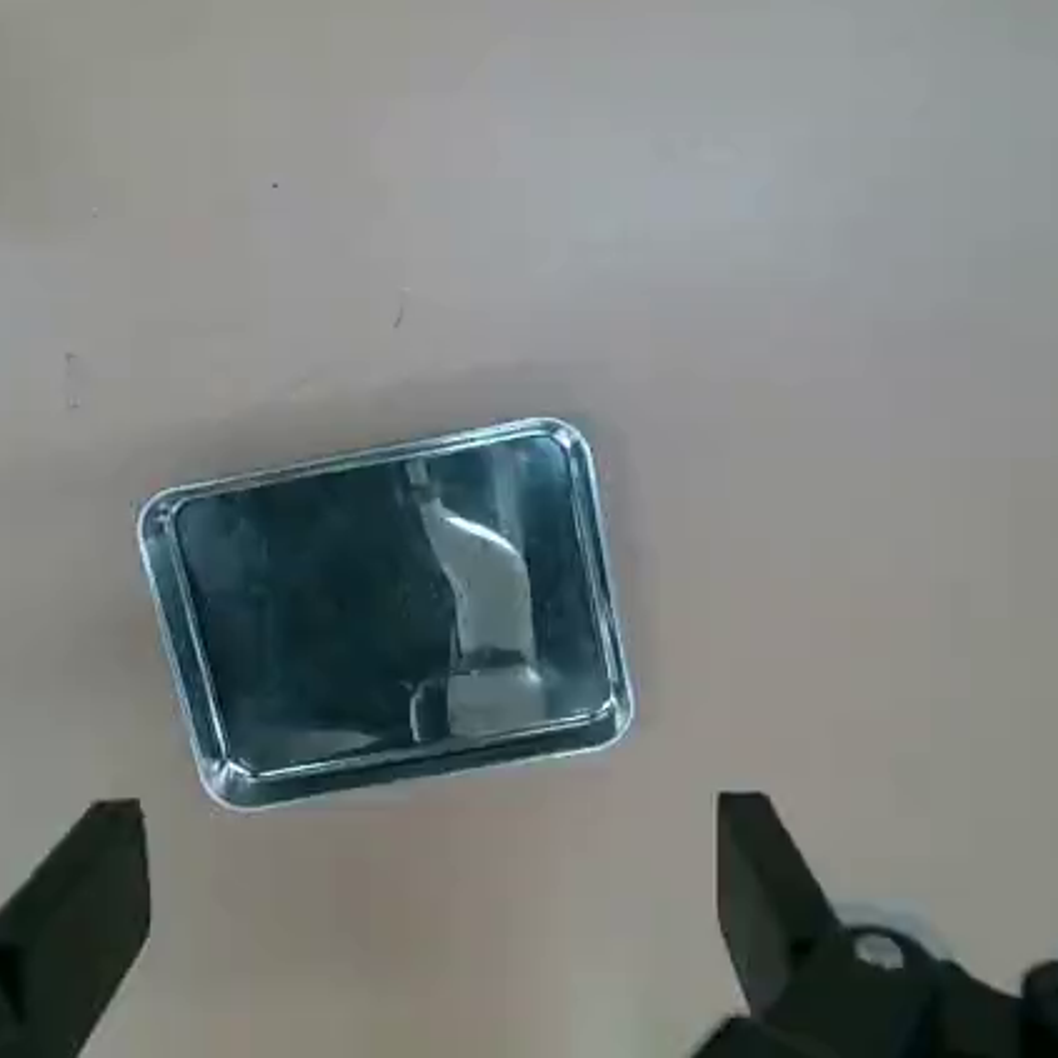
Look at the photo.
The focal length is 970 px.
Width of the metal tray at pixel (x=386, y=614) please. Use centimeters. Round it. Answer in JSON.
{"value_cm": 27}
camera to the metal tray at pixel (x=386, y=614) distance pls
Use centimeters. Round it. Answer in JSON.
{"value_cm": 58}
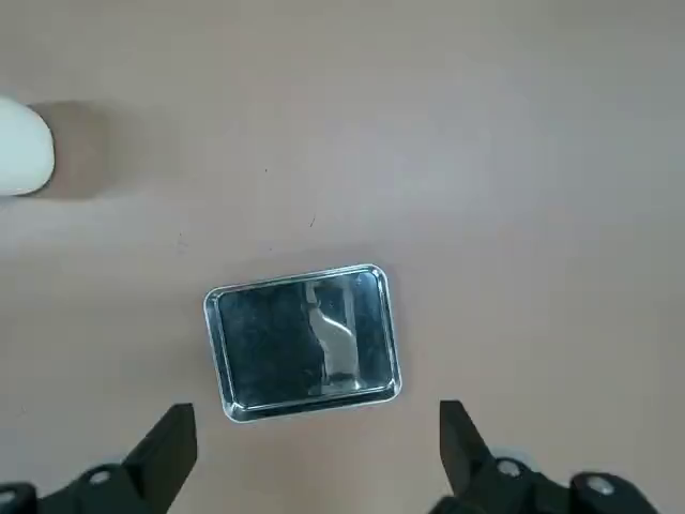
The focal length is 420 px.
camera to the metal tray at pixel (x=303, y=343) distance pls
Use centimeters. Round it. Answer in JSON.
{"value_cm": 61}
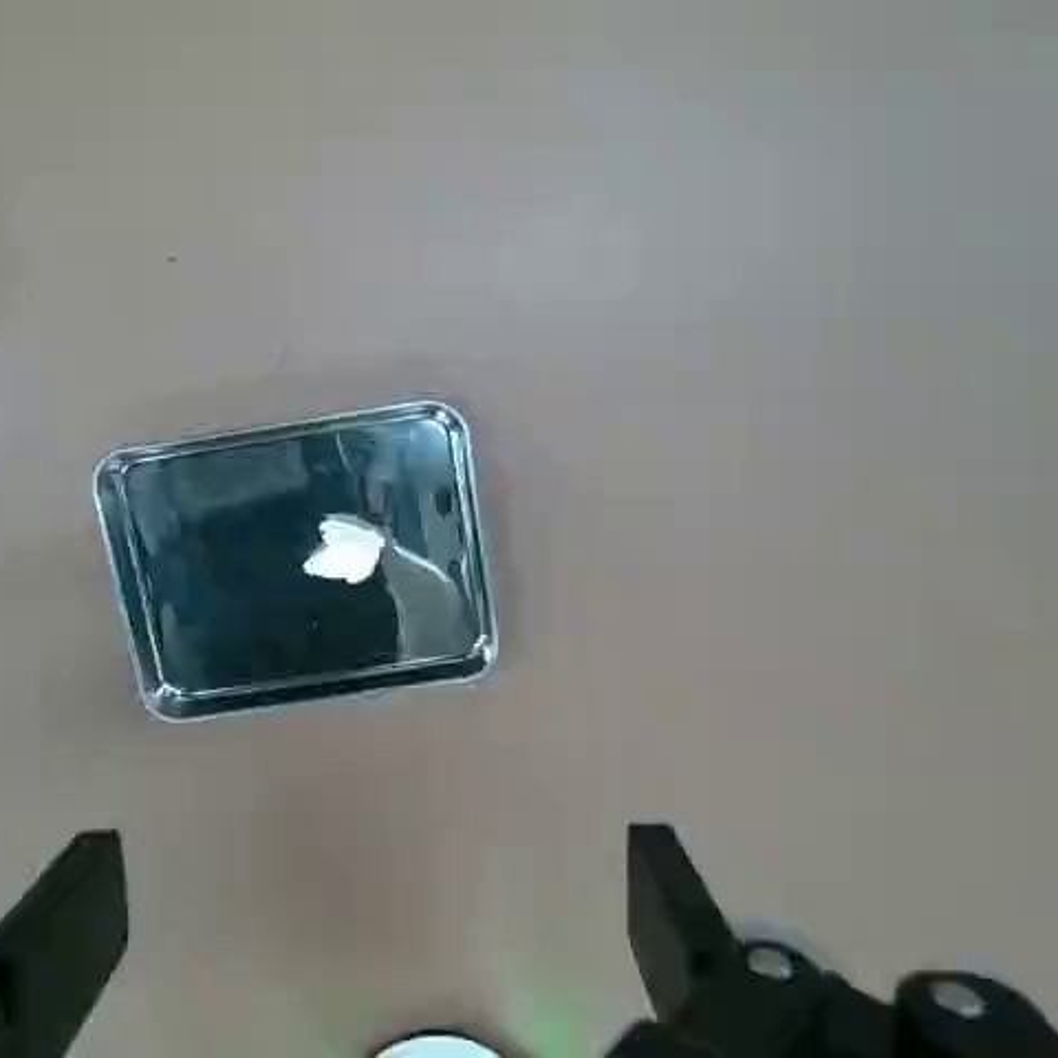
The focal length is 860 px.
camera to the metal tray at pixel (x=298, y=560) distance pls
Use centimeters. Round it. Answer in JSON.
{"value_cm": 62}
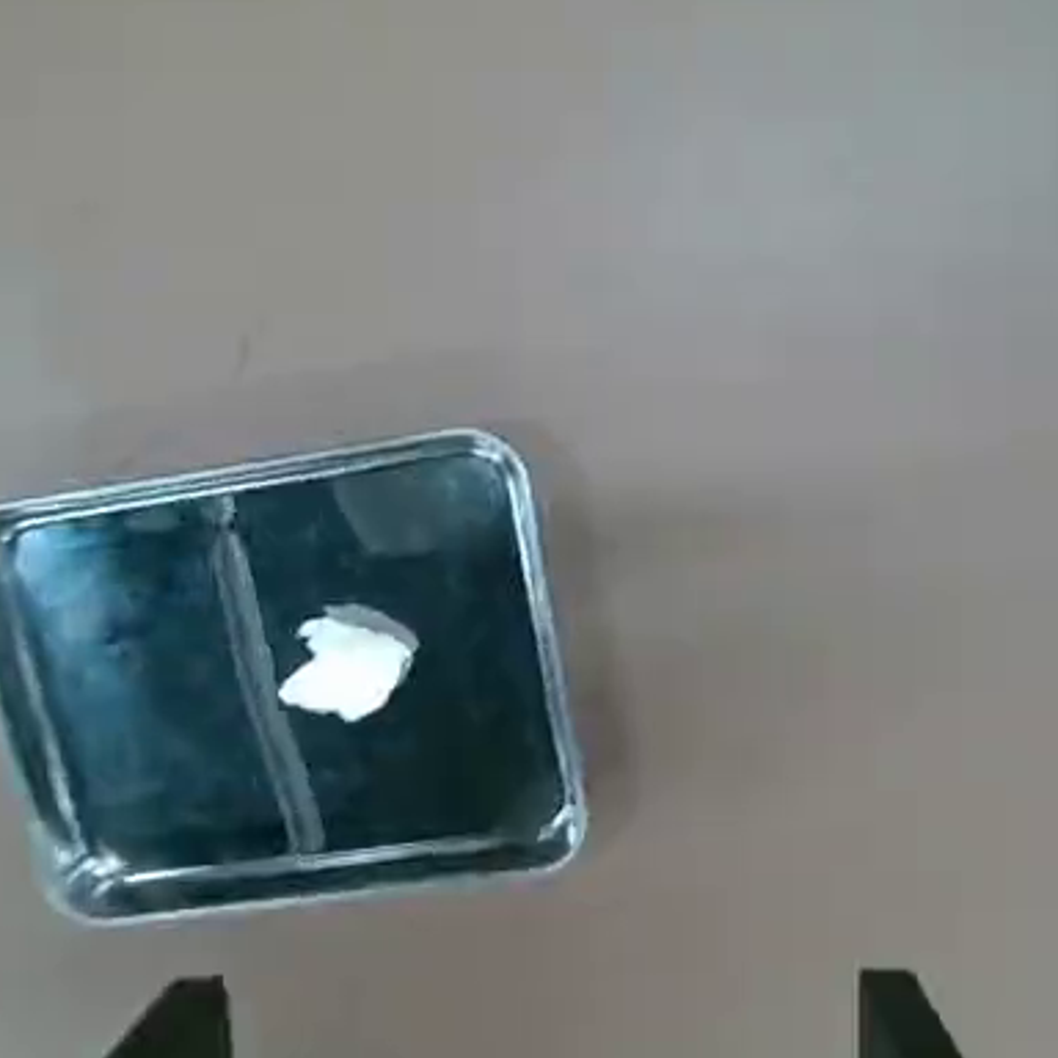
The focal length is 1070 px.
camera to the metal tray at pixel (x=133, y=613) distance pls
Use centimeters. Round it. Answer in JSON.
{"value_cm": 49}
